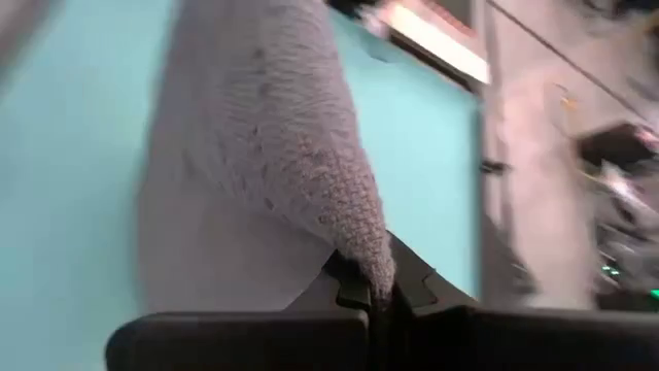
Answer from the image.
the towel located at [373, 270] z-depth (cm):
8.1
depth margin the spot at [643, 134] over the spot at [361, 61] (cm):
194.5
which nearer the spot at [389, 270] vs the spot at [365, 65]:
spot at [389, 270]
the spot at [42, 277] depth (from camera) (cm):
32.4
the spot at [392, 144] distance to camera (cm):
60.7
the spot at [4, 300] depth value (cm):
30.7
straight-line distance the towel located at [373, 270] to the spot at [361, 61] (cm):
61.6
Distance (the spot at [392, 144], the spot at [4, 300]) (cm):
54.0
